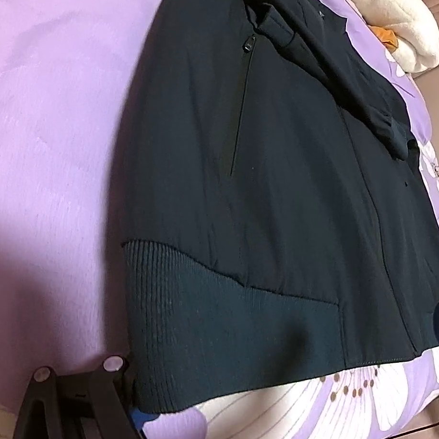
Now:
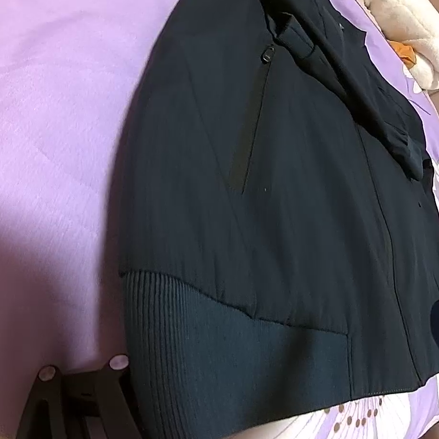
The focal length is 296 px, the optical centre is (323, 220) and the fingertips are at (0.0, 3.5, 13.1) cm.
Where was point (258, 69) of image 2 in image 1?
[241, 58]
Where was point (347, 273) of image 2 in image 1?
[335, 247]
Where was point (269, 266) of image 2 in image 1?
[259, 239]
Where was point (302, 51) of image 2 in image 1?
[282, 39]
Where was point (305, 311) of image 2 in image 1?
[296, 281]
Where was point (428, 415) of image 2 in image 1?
[426, 389]
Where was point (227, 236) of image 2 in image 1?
[218, 212]
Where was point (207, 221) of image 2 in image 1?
[198, 199]
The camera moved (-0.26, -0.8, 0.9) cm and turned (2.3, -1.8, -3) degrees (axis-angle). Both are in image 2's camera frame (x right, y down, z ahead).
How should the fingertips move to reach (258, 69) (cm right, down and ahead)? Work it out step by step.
In image 1: (241, 58)
Lens distortion: too large to triangulate
Depth ≈ 20.5 cm
Right of the camera ≈ -5.0 cm
Down from the camera ≈ -11.7 cm
Offset = (right, down, depth) − fingertips = (-5.0, -11.7, 20.5) − (0.0, 3.5, 13.1) = (-5.0, -15.2, 7.4) cm
Between the fingers? no
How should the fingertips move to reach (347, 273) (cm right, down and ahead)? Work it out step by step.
In image 1: (335, 247)
Lens distortion: small
Corrected for the turn = (335, 247) rotated by (-2.3, 1.8, 3) degrees = (343, 260)
Disparity in y = 260 − 273 = -13 px
Pixels from centre = 260 − 220 = 40 px
Depth = (focal length × move down − pixels from centre × move ahead) / disparity = (296 × (-0.8) − 40 × 0.9) / (-13) = (-236.8 − 36) / (-13) = -272.8 / (-13) = 21.0 cm
Right of the camera = (x − centre x) × depth / focal length = (347 − 323) × 21.0 / 296 = 1.7 cm
Down from the camera = (y − centre y) × depth / focal length = (273 − 220) × 21.0 / 296 = 3.8 cm
Offset = (right, down, depth) − fingertips = (1.7, 3.8, 21.0) − (0.0, 3.5, 13.1) = (1.7, 0.3, 7.9) cm
Between the fingers? no
